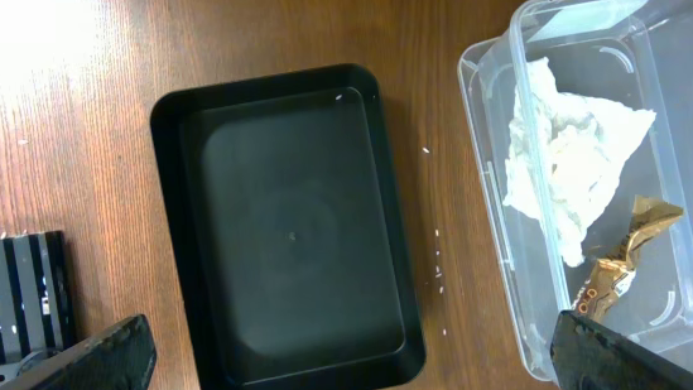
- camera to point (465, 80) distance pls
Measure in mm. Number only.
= 384
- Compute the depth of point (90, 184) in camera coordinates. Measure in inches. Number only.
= 14
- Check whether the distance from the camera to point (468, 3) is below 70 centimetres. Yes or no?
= yes
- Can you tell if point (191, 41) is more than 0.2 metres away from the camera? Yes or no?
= yes
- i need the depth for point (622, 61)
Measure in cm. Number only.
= 39
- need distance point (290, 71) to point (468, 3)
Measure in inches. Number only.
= 7
